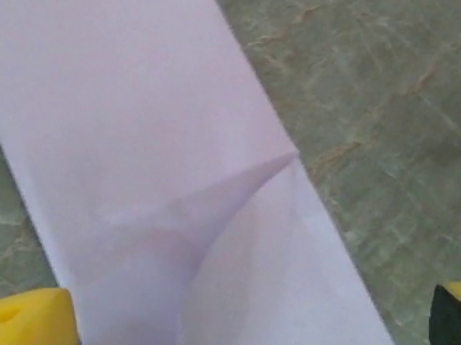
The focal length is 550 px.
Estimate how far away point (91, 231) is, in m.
0.170
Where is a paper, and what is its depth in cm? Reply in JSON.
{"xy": [232, 328], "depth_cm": 17.7}
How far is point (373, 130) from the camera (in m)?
0.229
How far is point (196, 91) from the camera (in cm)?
20.5
